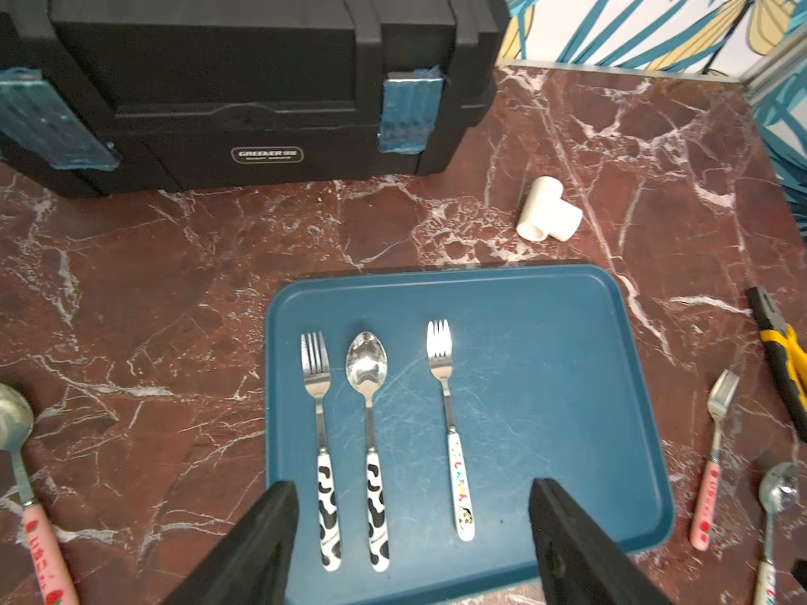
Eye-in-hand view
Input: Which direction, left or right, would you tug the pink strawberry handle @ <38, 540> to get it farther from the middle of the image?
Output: left
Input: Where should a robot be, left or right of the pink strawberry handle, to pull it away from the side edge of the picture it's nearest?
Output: right
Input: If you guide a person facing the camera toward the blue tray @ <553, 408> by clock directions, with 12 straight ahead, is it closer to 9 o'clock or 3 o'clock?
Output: 9 o'clock
